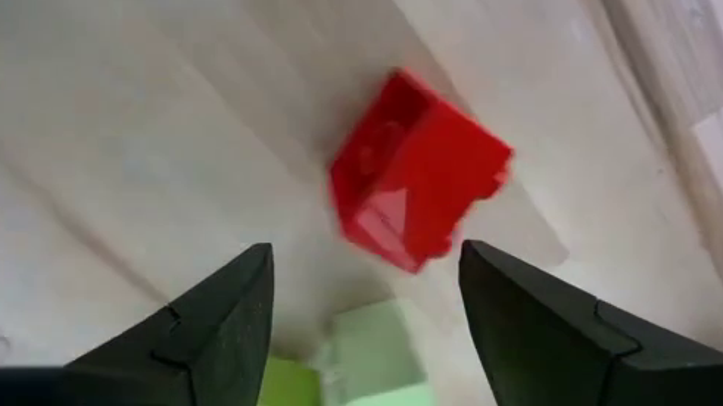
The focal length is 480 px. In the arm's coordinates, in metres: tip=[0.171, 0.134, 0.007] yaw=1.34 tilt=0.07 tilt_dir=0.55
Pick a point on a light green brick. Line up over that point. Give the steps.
Light green brick: at (364, 368)
Going straight down, the gripper lands at: (368, 228)
Offset right in the image ≈ -0.002 m
Offset up in the image ≈ -0.028 m
Image right, in the arm's axes = (cos(yaw), sin(yaw)) = (cos(1.34), sin(1.34)) = (0.229, 0.973)
Image up, in the arm's axes = (-sin(yaw), cos(yaw)) = (-0.973, 0.229)
Move = offset right * image right + offset up * image up = -0.002 * (0.229, 0.973) + (-0.028) * (-0.973, 0.229) = (0.027, -0.008) m
Target = tip + move = (0.171, 0.134) + (0.027, -0.008) = (0.198, 0.126) m
Distance to move = sqrt(0.027^2 + (-0.008)^2) = 0.028 m
Lined up before the move (within 0.02 m)? 0.028 >= 0.02, so no
